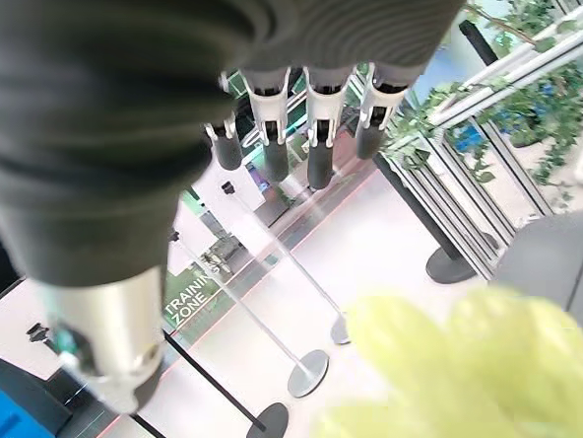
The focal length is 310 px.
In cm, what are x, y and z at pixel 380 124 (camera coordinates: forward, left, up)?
(16.2, -4.5, 4.8)

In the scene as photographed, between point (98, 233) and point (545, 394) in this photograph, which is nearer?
point (98, 233)

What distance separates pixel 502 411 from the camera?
0.12 metres

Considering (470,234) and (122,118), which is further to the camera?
(470,234)

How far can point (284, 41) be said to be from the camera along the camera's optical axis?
2.94 inches

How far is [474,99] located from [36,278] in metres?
1.05

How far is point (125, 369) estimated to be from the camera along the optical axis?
0.249ft

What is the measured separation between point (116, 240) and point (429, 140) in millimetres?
1174

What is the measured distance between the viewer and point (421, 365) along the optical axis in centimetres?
13.3

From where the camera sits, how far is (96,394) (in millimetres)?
79

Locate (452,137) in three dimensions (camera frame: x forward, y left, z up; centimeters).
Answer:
(110.8, -55.7, 28.0)

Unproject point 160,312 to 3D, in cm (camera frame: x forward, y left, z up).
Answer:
(8.3, 3.6, -2.6)

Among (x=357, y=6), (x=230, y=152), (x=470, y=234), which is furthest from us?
(x=470, y=234)

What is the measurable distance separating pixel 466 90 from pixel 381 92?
0.99m

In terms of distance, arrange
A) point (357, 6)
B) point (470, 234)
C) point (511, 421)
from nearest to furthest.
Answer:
point (357, 6) < point (511, 421) < point (470, 234)

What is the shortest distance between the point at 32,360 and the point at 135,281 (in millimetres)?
1001

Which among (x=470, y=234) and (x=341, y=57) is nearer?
(x=341, y=57)

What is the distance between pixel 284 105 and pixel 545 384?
0.16 metres

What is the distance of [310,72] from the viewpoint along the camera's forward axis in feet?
0.39

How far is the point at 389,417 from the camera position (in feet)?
0.41

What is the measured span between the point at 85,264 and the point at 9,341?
974mm

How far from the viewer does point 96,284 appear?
0.07 m

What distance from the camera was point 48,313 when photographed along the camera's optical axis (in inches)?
2.70
